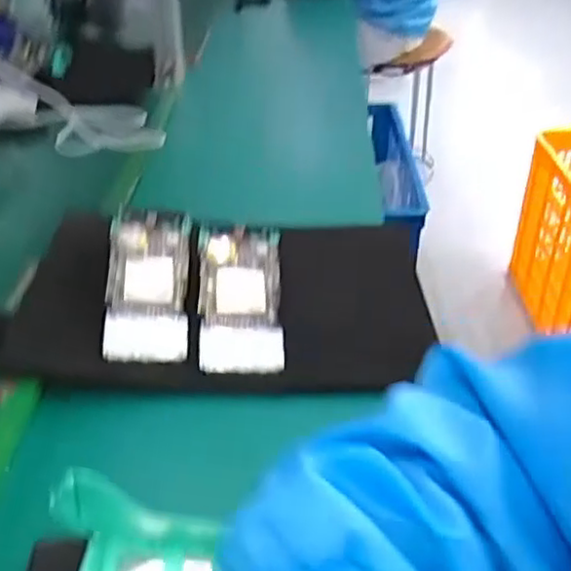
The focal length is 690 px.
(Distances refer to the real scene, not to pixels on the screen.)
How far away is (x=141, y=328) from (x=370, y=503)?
0.323 metres

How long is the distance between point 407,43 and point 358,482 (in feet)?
6.762

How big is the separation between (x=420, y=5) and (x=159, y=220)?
1.745 metres

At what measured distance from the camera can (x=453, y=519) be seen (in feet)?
0.884

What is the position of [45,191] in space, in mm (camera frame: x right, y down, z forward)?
(-343, -134, 974)

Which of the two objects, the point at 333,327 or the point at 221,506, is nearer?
the point at 221,506

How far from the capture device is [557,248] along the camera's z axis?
1.785 metres

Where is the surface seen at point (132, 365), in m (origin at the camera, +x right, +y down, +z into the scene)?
(-0.120, 0.063, 0.536)

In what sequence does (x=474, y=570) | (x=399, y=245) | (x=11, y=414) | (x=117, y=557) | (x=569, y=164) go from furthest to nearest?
(x=569, y=164), (x=399, y=245), (x=11, y=414), (x=117, y=557), (x=474, y=570)

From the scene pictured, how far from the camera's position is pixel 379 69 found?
7.083 feet

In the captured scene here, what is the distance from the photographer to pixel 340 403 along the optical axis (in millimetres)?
530

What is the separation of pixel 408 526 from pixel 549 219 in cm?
169.6

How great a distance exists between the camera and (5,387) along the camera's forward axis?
509mm

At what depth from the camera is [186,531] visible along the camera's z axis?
0.402 metres

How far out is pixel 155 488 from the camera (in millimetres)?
505

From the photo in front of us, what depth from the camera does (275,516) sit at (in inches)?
10.16

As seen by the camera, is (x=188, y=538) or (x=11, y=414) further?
(x=11, y=414)

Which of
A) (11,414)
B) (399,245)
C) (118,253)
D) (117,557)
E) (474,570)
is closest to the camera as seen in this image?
(474,570)

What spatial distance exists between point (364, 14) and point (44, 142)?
1.288 metres

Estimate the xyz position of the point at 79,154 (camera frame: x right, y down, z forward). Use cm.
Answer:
(-27.2, -17.3, 90.6)

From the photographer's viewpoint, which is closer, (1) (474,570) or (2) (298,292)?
(1) (474,570)

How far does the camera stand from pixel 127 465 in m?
0.509
